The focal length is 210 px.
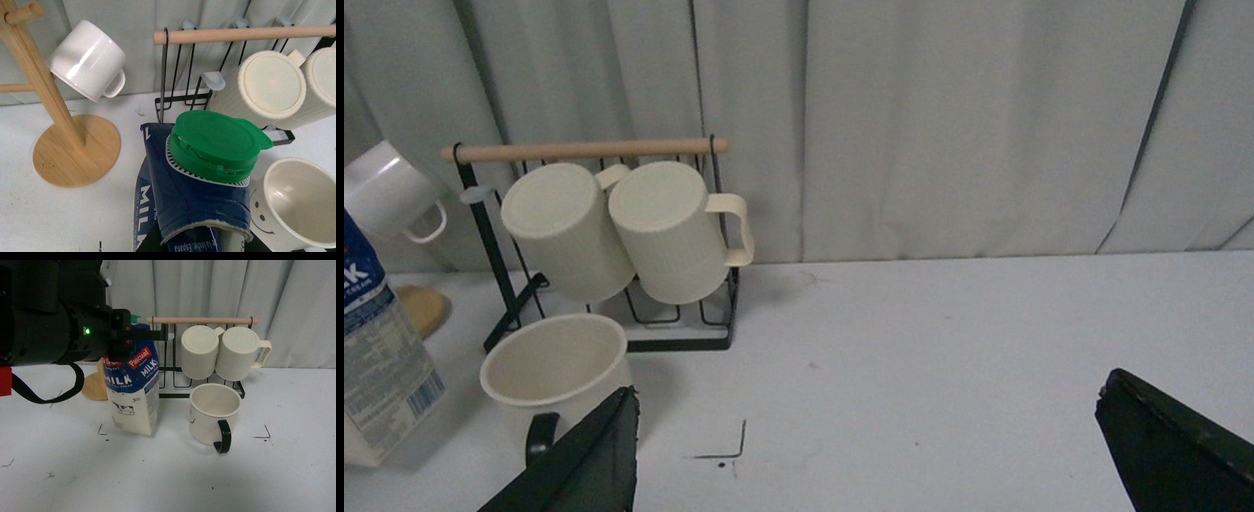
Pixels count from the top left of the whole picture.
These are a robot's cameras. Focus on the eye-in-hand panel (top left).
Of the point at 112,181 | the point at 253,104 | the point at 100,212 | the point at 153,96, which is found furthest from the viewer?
the point at 153,96

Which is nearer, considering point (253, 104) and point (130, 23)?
point (253, 104)

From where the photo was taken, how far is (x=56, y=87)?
22.2 centimetres

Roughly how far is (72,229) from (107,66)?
203 millimetres

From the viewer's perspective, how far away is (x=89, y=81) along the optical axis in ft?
0.736

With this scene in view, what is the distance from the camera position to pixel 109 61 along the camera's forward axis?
0.231m

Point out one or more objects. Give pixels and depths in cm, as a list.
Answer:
- green cap (215, 139): 7.1 cm
- small white mug (88, 59): 21.8 cm
- wooden tree (75, 152): 30.8 cm

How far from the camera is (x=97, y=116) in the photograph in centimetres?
34.9

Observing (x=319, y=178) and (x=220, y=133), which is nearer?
(x=220, y=133)

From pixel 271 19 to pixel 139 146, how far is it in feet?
0.882

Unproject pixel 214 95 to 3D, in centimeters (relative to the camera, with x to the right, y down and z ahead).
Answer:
(5.9, -4.4, 27.0)

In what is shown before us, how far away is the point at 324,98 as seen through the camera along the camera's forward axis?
0.218m

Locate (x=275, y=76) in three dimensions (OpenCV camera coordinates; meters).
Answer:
(0.109, -0.054, 0.211)

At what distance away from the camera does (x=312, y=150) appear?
359mm

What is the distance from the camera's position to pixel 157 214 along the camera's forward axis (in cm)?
6.8

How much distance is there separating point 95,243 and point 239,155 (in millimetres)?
252

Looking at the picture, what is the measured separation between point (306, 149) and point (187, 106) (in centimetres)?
21.9

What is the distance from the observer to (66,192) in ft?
0.939
